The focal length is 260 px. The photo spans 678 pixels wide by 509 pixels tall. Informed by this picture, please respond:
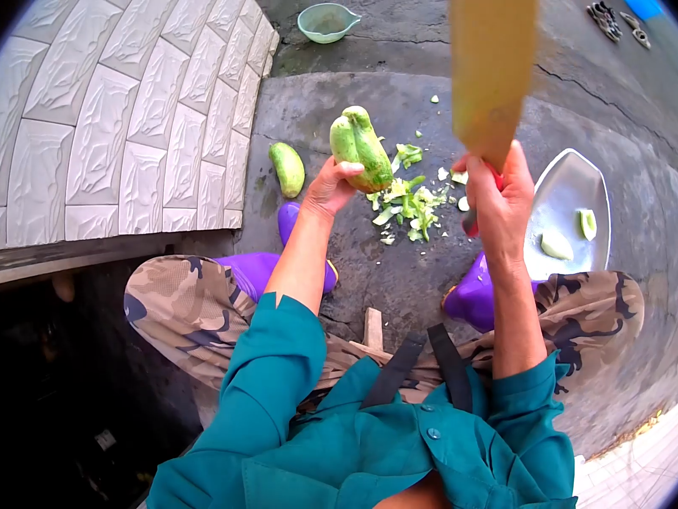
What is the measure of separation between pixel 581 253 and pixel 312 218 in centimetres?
70.4

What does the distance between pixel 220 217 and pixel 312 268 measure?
0.321 metres

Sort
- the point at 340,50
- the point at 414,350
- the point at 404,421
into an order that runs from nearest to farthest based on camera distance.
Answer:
1. the point at 404,421
2. the point at 414,350
3. the point at 340,50

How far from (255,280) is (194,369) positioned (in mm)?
165

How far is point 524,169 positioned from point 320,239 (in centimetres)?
28.0

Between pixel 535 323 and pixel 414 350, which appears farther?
pixel 414 350

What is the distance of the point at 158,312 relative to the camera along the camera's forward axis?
0.837 feet

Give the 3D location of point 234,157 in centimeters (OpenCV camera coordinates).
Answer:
(-26.0, -23.6, 57.4)

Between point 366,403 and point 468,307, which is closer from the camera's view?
point 366,403

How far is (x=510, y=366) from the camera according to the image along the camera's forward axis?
0.714ft

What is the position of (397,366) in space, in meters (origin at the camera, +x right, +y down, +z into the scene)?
(0.072, 0.141, 0.302)

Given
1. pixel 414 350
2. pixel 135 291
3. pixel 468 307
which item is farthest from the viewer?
pixel 468 307

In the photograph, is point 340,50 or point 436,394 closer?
point 436,394

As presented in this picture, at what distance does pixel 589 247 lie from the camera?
1.514 feet

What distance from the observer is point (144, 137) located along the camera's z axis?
0.294 m

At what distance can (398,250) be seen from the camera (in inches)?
23.53

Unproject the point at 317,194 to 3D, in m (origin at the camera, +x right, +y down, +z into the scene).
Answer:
(-0.032, -0.089, 0.380)

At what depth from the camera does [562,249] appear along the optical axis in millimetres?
483

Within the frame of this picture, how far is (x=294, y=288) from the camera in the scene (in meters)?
0.329

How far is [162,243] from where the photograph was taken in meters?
0.664

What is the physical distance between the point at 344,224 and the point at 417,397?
43.2 cm

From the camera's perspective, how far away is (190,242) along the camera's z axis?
68.1 centimetres

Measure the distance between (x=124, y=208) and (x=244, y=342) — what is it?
268 mm
